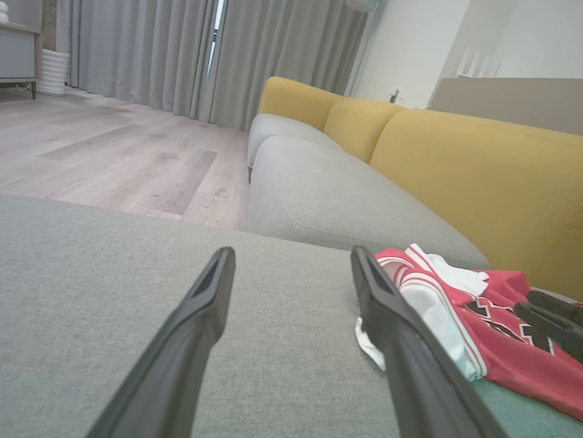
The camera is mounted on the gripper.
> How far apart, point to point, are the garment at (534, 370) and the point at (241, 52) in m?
3.55 m
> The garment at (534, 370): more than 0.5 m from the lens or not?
No
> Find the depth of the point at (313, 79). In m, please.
3.36 m
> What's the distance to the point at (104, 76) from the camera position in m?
3.05 m
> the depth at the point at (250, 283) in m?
0.29 m
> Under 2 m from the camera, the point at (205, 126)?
No
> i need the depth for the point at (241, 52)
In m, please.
3.17 m
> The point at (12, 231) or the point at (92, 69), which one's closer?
The point at (12, 231)
